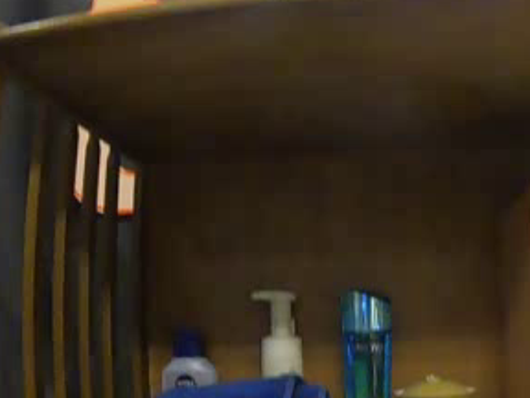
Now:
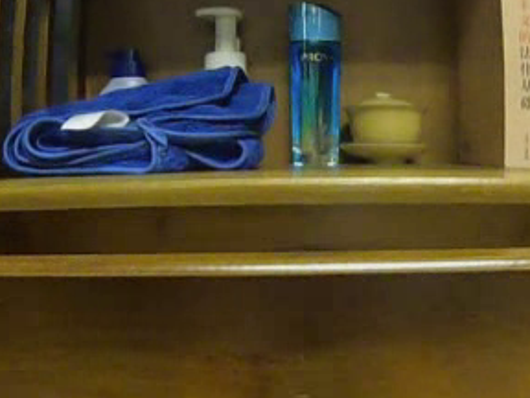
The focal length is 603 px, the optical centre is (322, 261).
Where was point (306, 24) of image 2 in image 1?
[357, 313]
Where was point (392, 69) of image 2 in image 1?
[440, 343]
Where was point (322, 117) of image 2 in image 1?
out of view
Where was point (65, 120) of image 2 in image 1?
out of view
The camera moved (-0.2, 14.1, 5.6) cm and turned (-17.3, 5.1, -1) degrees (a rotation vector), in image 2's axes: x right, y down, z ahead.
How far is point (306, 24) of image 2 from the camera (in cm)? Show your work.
Same point in image 1: (357, 313)
Lens distortion: too large to triangulate
Depth by eye ≈ 56.5 cm
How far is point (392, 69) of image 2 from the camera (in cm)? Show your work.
Same point in image 1: (440, 343)
Lens distortion: too large to triangulate
Depth by eye ≈ 64.4 cm
